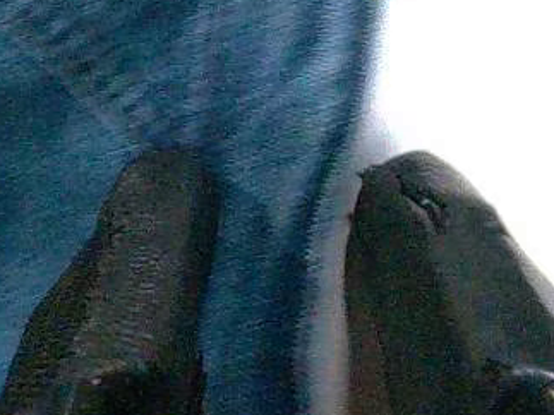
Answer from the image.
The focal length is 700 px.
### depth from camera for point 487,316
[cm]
Looks like 6.5 cm.

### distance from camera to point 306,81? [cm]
The depth is 10.1 cm.

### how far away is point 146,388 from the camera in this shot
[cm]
About 6.0 cm.

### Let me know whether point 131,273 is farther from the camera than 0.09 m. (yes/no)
No.

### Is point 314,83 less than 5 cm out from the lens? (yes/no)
No.

